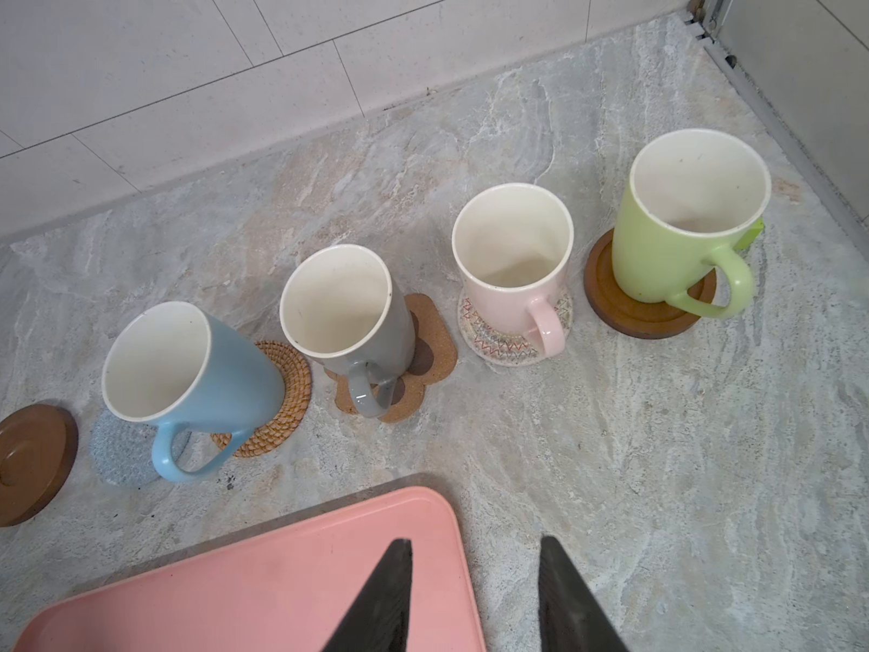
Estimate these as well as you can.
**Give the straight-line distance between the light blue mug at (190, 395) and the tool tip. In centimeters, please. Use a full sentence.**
The gap between the jaw tips and the light blue mug at (190, 395) is about 24.0 cm.

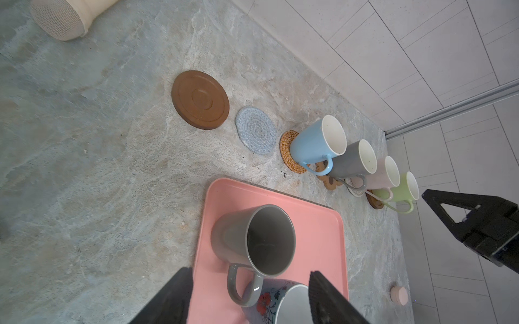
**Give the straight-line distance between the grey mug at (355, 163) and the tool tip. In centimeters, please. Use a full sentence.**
The gap between the jaw tips and the grey mug at (355, 163) is about 42.3 cm.

